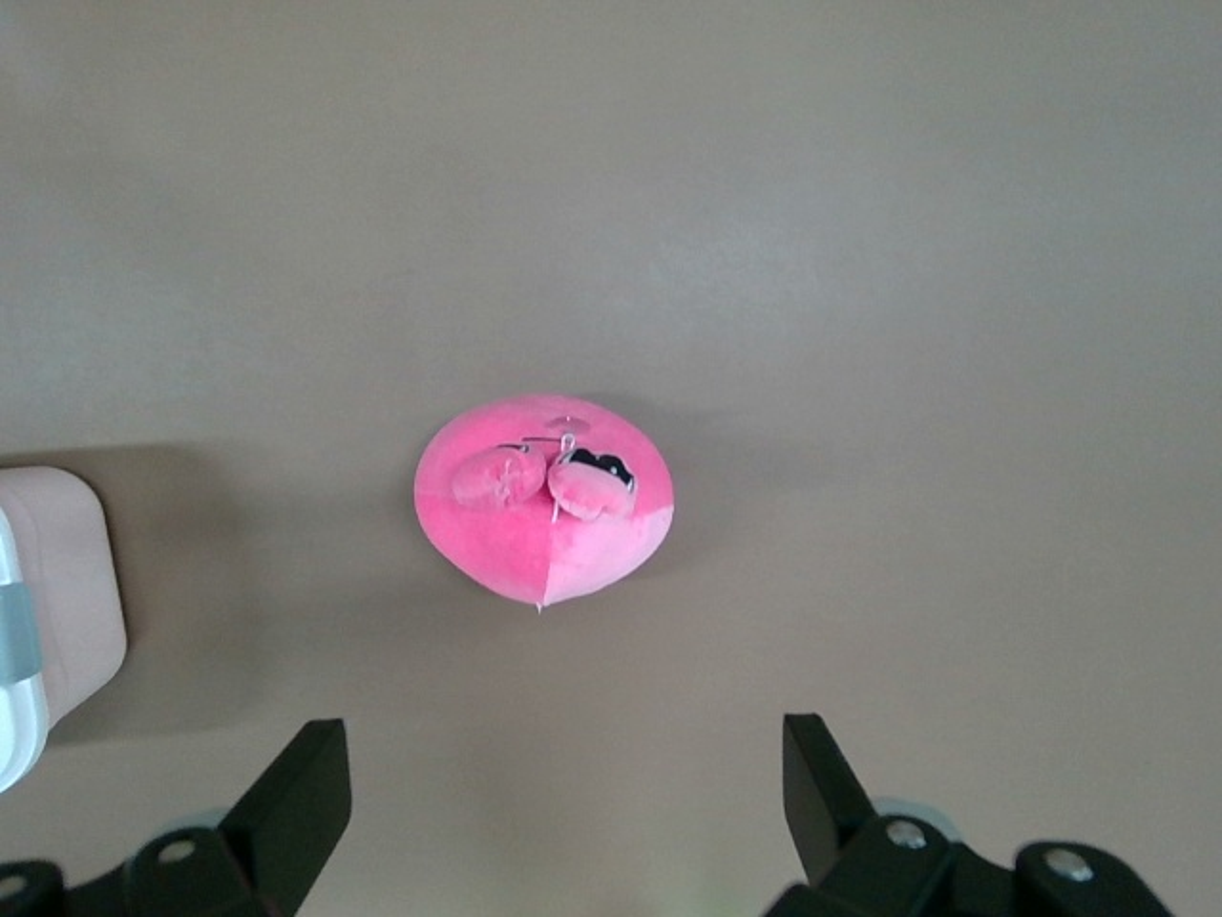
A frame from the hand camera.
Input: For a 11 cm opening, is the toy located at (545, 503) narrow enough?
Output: no
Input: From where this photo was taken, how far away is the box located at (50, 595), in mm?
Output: 526 mm
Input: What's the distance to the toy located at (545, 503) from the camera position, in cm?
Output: 47.2 cm
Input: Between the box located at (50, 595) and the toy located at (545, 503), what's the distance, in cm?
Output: 37.2 cm
